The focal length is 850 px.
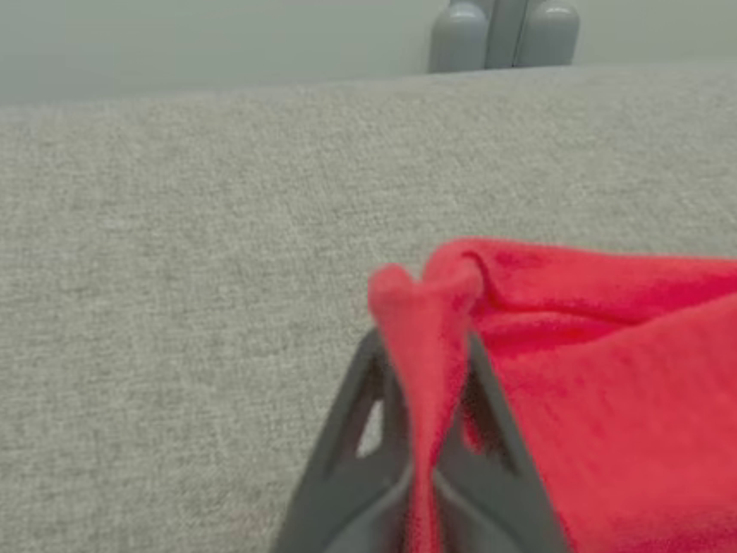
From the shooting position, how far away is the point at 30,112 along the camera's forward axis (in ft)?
0.820

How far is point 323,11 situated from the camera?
0.550 metres

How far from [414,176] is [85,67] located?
0.385 m

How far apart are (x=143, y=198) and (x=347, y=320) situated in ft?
0.228

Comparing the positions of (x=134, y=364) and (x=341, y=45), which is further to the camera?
(x=341, y=45)

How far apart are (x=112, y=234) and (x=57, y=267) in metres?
0.016

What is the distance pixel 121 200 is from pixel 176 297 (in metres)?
0.042

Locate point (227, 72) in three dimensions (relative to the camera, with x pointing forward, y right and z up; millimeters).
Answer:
(566, -94, 136)

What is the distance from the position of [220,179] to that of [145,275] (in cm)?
4.2

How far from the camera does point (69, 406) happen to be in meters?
0.168

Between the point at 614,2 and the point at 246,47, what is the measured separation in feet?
0.844

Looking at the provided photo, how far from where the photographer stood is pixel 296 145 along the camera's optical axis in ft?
0.786

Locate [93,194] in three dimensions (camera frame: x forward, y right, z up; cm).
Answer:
(22.0, -7.1, 2.1)

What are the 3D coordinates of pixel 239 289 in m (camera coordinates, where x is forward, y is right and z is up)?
(0.193, -0.030, -0.003)

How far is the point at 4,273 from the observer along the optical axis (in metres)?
0.195

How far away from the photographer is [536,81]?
27.6 cm

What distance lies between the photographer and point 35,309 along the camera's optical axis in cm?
18.6

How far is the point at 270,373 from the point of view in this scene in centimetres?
17.5

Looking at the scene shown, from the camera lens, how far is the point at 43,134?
0.791 feet
